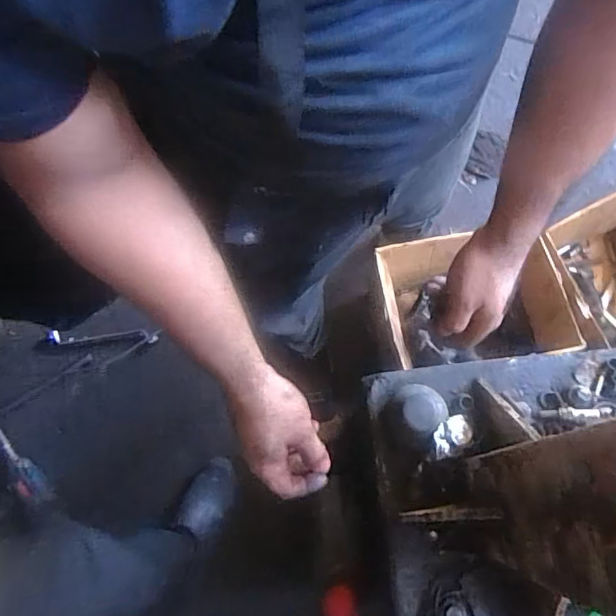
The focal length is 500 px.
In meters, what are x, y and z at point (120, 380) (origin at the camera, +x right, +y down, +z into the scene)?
(-0.458, 0.171, 1.283)

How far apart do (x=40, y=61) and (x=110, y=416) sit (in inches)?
44.74

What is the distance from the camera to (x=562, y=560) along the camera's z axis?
13.95 inches

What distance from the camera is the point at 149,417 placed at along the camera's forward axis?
1.26 metres

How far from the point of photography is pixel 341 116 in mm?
296

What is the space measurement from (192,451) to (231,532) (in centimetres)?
21.7

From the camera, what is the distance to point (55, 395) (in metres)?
1.25

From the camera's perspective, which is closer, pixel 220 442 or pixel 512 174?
pixel 512 174

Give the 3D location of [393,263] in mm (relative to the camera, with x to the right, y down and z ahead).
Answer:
(201, -109, 1154)

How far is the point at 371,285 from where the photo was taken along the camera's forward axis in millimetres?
1240

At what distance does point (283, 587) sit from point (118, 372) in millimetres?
614

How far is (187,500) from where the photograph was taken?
1093 millimetres

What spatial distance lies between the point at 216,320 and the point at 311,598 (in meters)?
0.87

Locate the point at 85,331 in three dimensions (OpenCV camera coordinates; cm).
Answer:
(-54.3, 5.0, 126.6)

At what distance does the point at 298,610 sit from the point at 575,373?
750 mm

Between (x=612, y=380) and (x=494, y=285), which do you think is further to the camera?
(x=612, y=380)

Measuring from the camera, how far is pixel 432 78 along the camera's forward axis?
0.30 m

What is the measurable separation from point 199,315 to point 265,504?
0.83 m

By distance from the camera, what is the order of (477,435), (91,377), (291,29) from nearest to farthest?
(291,29), (477,435), (91,377)

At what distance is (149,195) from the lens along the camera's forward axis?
363 mm

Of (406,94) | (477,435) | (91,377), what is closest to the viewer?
(406,94)

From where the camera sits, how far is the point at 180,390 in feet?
4.23

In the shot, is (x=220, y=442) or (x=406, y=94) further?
(x=220, y=442)
